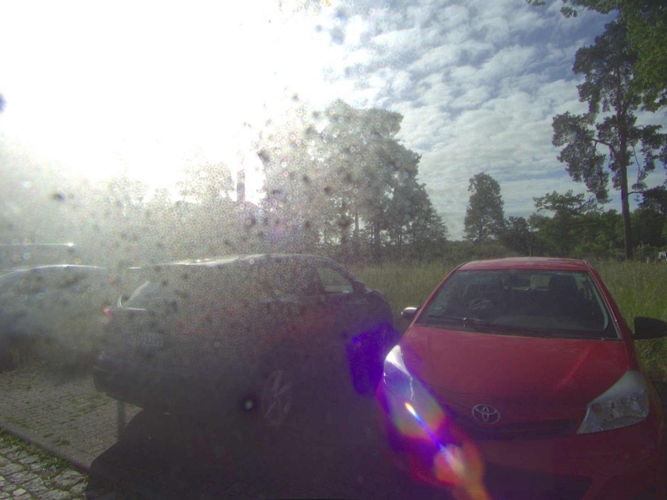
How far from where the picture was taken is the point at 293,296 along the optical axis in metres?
3.89

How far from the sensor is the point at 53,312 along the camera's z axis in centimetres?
774

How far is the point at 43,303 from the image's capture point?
7.58m

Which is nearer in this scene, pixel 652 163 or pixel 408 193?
pixel 652 163

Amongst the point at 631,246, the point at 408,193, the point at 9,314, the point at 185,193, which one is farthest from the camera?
the point at 185,193

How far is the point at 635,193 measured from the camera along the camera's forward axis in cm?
3650

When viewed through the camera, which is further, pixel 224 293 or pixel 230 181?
pixel 230 181

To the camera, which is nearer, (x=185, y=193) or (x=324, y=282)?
(x=324, y=282)

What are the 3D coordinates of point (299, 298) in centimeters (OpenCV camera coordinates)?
(-34, 47, 412)

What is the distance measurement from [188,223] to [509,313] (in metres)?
71.1

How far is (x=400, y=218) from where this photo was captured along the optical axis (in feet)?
156

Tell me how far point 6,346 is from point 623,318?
29.9ft

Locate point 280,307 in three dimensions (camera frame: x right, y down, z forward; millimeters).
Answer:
(-473, 492, 3595)

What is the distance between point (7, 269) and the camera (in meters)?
7.69

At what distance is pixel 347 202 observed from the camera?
198ft

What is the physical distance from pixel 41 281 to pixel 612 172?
45.3 m

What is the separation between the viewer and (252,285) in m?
3.53

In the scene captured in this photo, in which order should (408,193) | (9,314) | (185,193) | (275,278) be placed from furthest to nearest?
(185,193) > (408,193) > (9,314) > (275,278)

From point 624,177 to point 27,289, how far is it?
43.1 metres

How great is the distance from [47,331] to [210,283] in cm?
455

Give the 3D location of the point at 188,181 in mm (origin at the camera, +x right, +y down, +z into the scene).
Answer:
(-24527, -11042, 67794)

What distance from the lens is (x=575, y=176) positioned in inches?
1600

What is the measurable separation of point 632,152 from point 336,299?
44817mm
